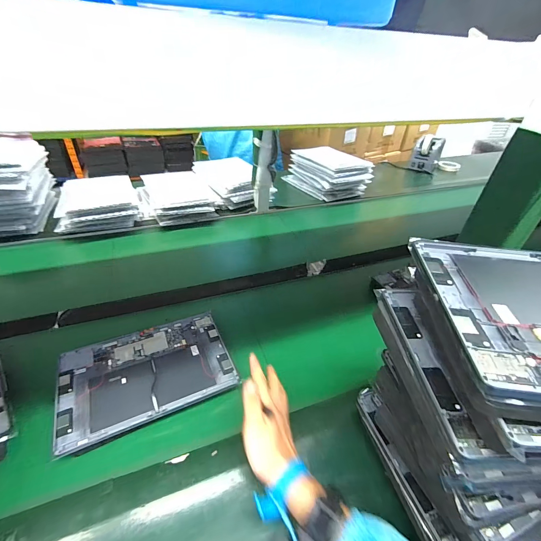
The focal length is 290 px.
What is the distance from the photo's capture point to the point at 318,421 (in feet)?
1.436

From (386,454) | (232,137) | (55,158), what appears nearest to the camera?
(386,454)

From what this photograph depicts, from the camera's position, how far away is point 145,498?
360 mm

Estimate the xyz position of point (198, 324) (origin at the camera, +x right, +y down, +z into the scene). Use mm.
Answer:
(-137, 102, 555)

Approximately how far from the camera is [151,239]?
0.878 metres

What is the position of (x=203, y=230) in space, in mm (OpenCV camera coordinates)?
(-217, -132, 955)

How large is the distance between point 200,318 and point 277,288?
0.692ft

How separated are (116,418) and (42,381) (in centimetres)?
20.8

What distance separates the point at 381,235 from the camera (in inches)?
45.19

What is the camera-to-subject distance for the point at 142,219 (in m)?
0.875

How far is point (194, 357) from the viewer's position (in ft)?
1.636

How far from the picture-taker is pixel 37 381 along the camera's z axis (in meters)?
0.510

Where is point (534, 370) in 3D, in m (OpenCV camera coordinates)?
(0.168, 0.063, 0.186)

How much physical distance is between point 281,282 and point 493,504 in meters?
0.520

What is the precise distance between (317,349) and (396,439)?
0.652 ft

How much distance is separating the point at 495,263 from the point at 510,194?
9.0 cm

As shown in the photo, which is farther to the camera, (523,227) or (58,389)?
(58,389)

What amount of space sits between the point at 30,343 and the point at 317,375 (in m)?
0.512

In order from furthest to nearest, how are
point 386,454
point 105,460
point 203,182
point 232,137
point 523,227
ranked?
point 232,137 > point 203,182 > point 105,460 > point 386,454 > point 523,227

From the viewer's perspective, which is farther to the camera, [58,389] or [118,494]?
[58,389]

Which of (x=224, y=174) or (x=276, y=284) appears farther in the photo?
(x=224, y=174)

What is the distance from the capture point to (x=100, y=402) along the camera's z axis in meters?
0.428

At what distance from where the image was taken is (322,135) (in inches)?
53.59
